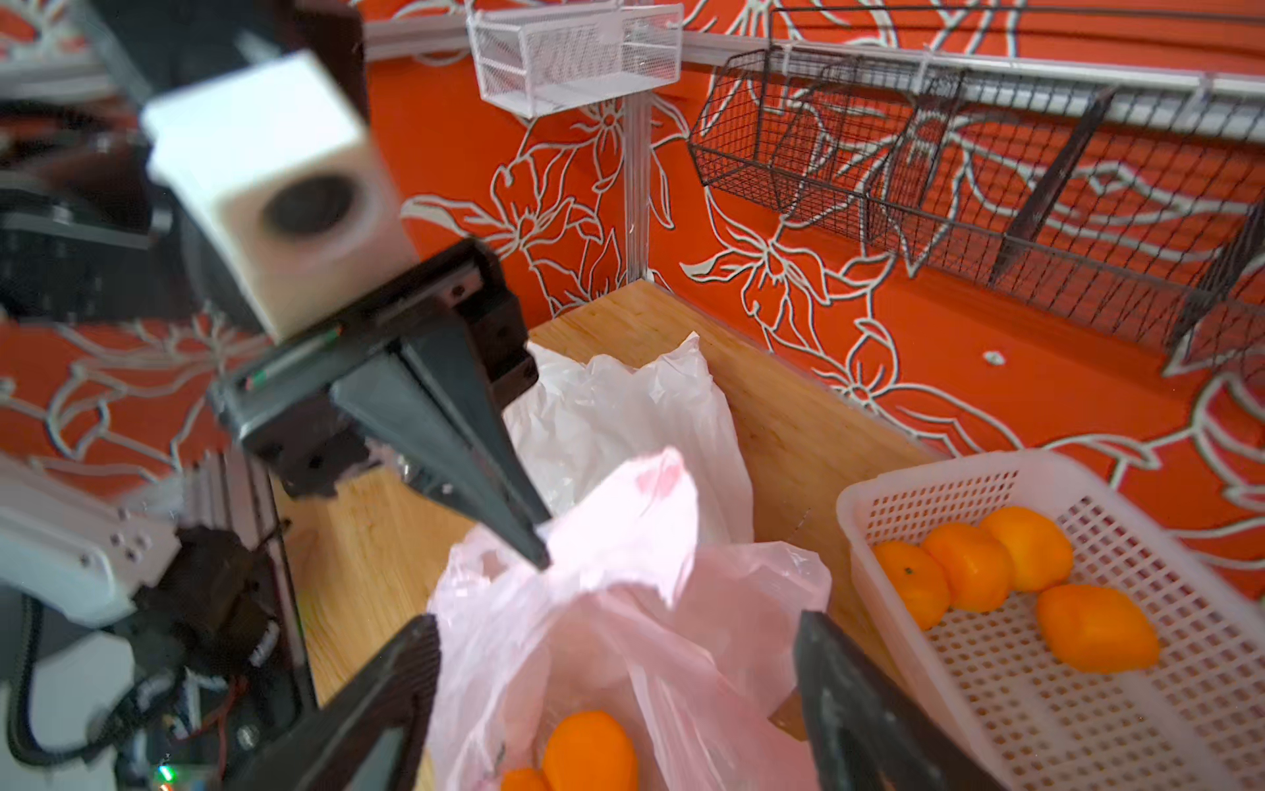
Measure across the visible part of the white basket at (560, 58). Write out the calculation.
Physical size: about 28.4 cm
Opposite edges: (475, 62), (679, 56)
Size in pixels = sqrt((679 - 475)^2 + (62 - 56)^2) = 204 px
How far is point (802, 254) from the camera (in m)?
0.672
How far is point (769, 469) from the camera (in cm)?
58.5
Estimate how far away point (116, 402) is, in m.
0.538
